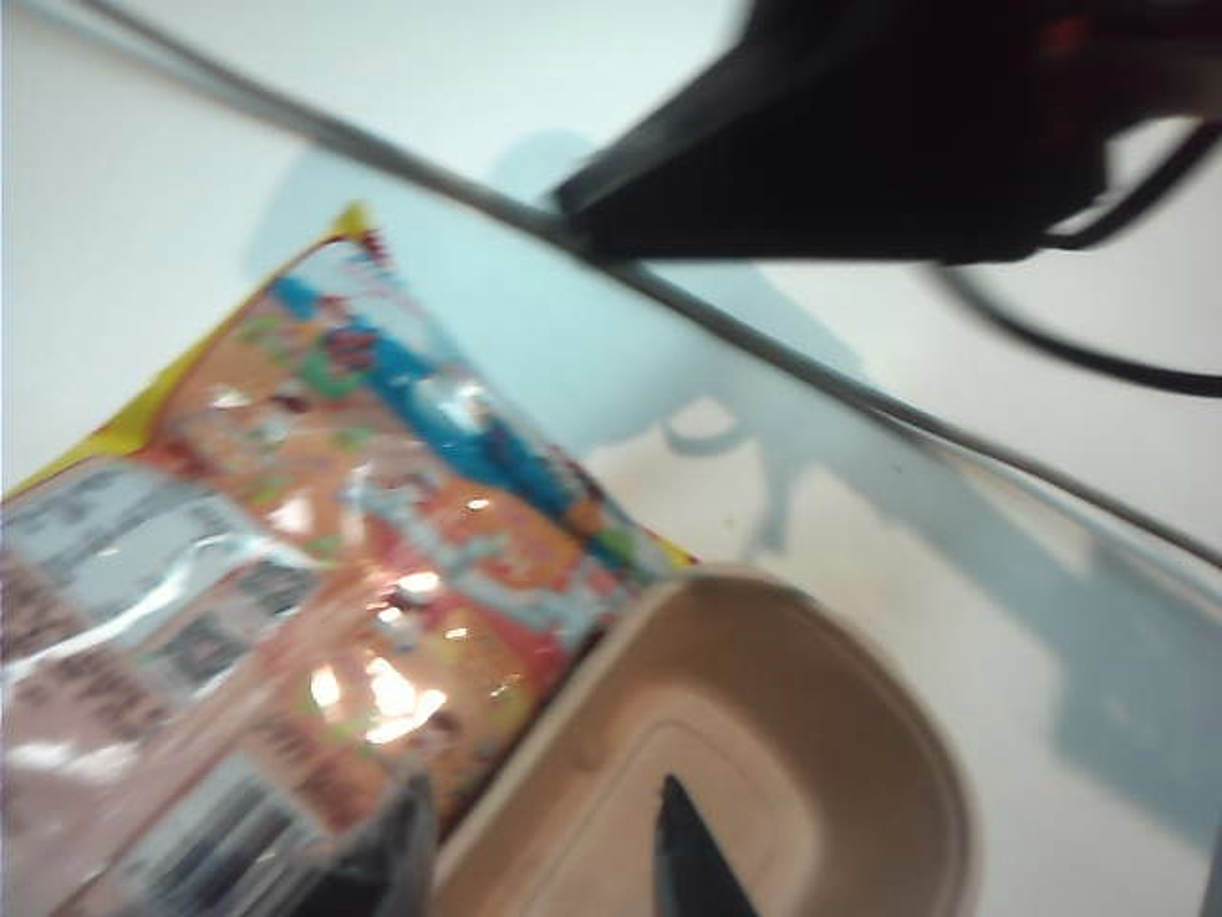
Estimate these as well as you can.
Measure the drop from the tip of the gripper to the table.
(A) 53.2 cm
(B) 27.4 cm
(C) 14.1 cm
C
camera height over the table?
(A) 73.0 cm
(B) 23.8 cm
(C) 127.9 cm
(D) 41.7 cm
B
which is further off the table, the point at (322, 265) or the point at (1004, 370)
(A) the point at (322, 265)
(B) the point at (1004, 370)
A
